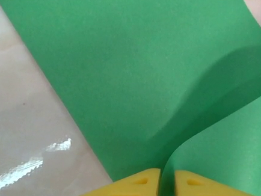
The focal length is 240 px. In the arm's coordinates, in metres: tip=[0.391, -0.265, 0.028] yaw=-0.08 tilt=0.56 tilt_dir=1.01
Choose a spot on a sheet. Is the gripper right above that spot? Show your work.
Sheet: pixel (122, 38)
Where the gripper would land: (164, 177)
Offset right in the picture ≈ -0.018 m
Offset up in the picture ≈ 0.059 m
Picture right, in the arm's axes = (cos(yaw), sin(yaw)) = (cos(-0.08), sin(-0.08)) = (0.997, -0.080)
Picture up, in the arm's axes = (-sin(yaw), cos(yaw)) = (0.080, 0.997)
Move = offset right × picture right + offset up × picture up = -0.018 × (0.997, -0.080) + 0.059 × (0.080, 0.997) = (-0.013, 0.060) m
Target = tip + move = (0.391, -0.265) + (-0.013, 0.060) = (0.378, -0.205) m
Length of the move = √((-0.013)² + 0.060²) = 0.061 m
Lined up (within 0.02 m)? 0.061 ≥ 0.02, so no
